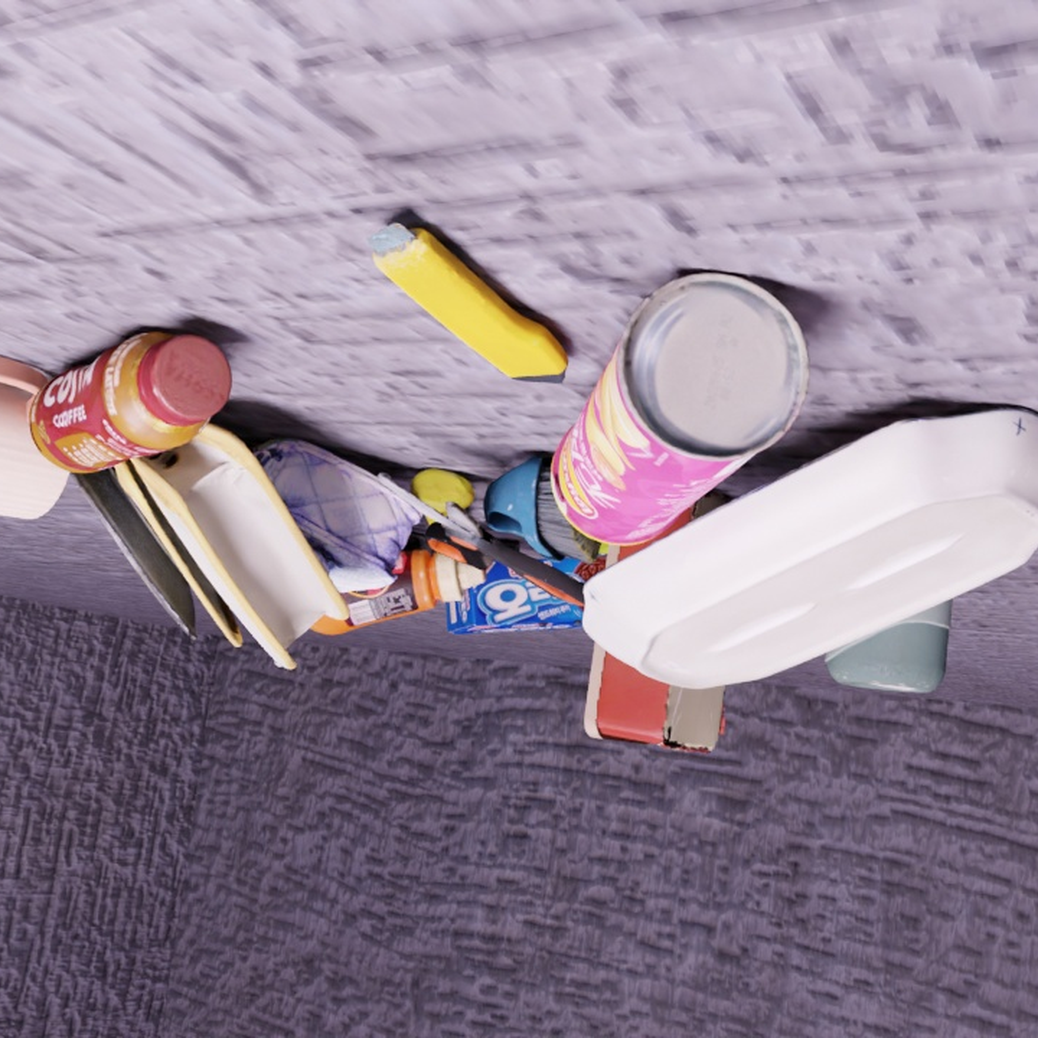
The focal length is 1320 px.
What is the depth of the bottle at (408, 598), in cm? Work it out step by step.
Edges: (311, 626), (484, 573)
Physical size parallel to the image plane ≈ 14.4 cm
Apparent size = √((484 − 311)² + (626 − 573)²) = 181 px
Depth = focal length × physical size ÷ apparent size = 1320 × 14.4 ÷ 181 = 105.0 cm
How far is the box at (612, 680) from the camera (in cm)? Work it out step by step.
Edges: (713, 491), (709, 752)
Physical size parallel to the image plane ≈ 17.1 cm
Apparent size = √((713 − 709)² + (752 − 491)²) = 261 px
Depth = focal length × physical size ÷ apparent size = 1320 × 17.1 ÷ 261 = 86.5 cm
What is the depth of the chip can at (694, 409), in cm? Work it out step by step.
Edges: (756, 284), (606, 544)
Physical size parallel to the image plane ≈ 12.9 cm
Apparent size = √((756 − 606)² + (544 − 284)²) = 300 px
Depth = focal length × physical size ÷ apparent size = 1320 × 12.9 ÷ 300 = 56.8 cm
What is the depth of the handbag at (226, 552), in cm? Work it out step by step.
Edges: (149, 459), (293, 668)
Physical size parallel to the image plane ≈ 15.8 cm
Apparent size = √((293 − 149)² + (668 − 459)²) = 254 px
Depth = focal length × physical size ÷ apparent size = 1320 × 15.8 ÷ 254 = 82.1 cm
